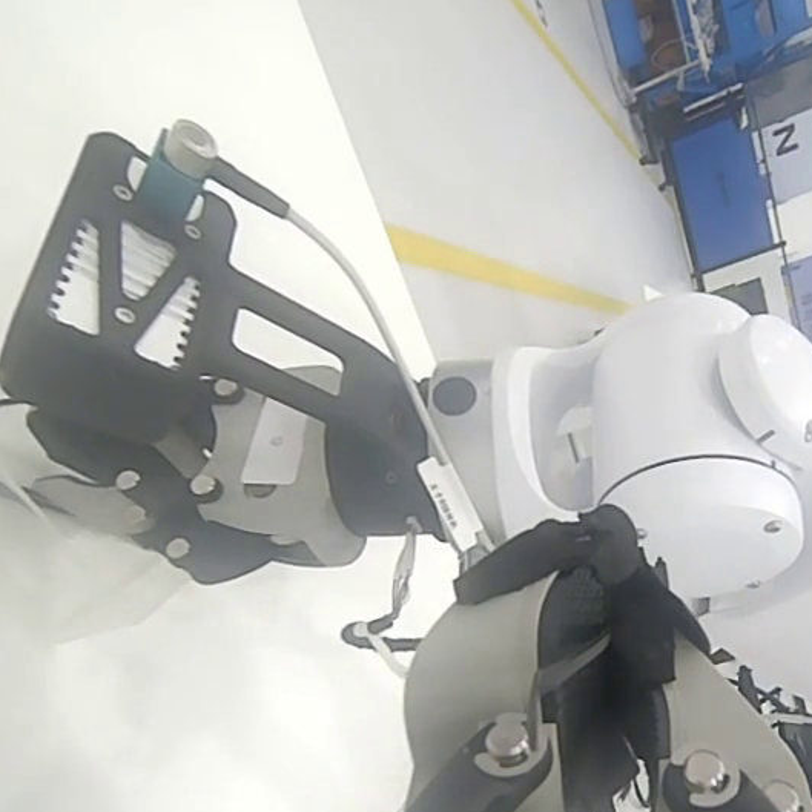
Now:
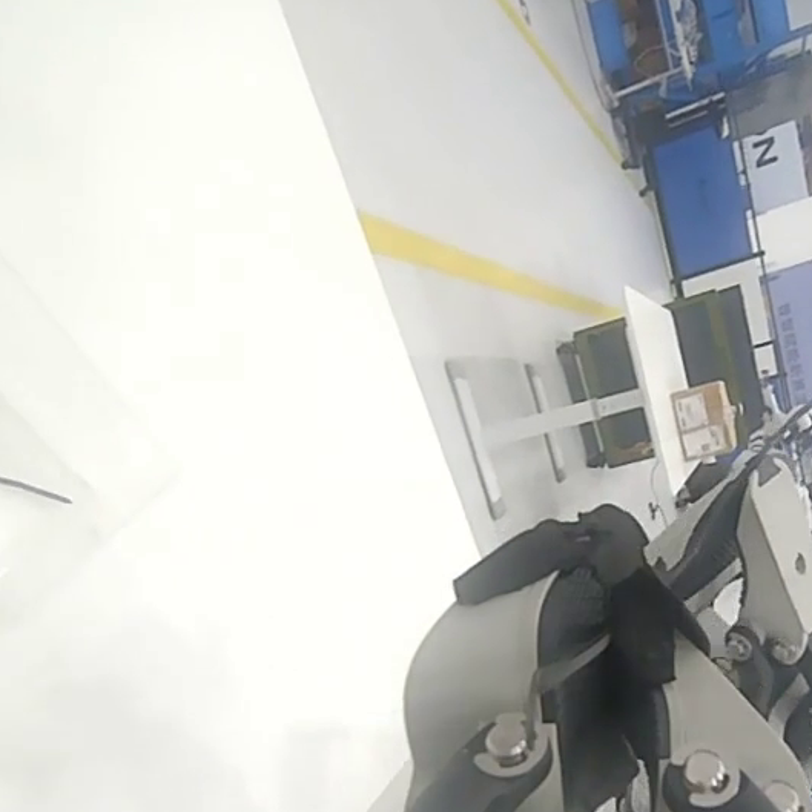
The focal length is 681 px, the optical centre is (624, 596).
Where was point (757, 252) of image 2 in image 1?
[778, 242]
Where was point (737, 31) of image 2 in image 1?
[754, 20]
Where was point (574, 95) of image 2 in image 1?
[592, 93]
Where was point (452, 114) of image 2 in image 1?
[471, 120]
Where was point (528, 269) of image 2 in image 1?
[549, 270]
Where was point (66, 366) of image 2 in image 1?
hidden
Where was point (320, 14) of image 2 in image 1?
[341, 31]
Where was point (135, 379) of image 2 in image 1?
hidden
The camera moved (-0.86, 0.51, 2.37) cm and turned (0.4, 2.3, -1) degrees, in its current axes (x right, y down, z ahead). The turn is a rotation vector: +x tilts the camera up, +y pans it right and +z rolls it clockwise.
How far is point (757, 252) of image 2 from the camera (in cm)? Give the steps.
Same point in image 1: (778, 242)
Lens distortion: small
Without the rotation = (778, 242) rotated by (-0.4, -2.3, 1) degrees = (755, 253)
Shift in x = 755 - 757 = -2 px, too small to triangulate
Depth by eye ≈ 555.2 cm
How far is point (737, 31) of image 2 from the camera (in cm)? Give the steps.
Same point in image 1: (754, 20)
Lens distortion: small
Without the rotation = (754, 20) rotated by (-0.4, -2.3, 1) degrees = (735, 34)
Shift in y = 34 - 31 = 3 px, too small to triangulate
Depth by eye ≈ 460.7 cm
